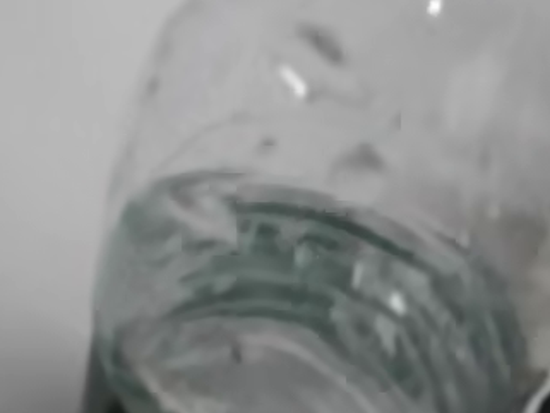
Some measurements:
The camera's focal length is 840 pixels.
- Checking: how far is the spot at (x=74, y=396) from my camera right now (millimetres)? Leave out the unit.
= 190
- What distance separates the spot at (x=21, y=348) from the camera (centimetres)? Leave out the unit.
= 19.8
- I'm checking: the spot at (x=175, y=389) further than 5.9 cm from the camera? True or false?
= True.
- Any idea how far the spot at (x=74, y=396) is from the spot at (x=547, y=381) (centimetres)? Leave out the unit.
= 12.7
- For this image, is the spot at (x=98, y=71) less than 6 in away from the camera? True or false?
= False.
